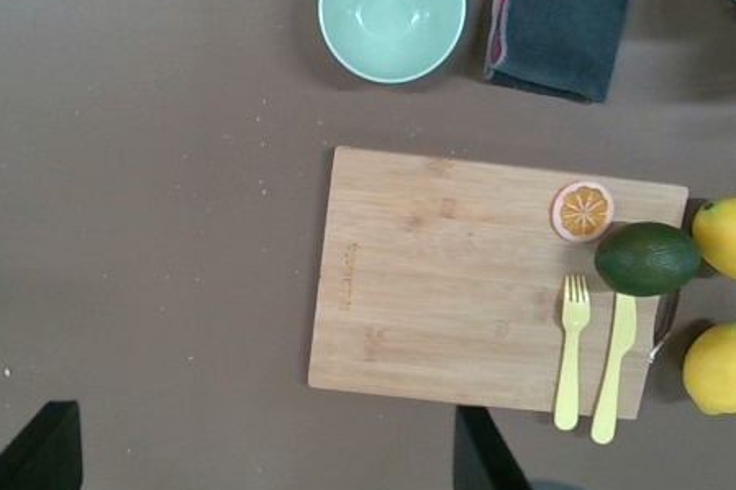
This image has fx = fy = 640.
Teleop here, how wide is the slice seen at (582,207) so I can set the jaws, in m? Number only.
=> 0.057
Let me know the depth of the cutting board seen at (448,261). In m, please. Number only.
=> 0.597
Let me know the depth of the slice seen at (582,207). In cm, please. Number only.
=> 58.2
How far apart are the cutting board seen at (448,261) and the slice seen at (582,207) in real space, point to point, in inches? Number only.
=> 5.2
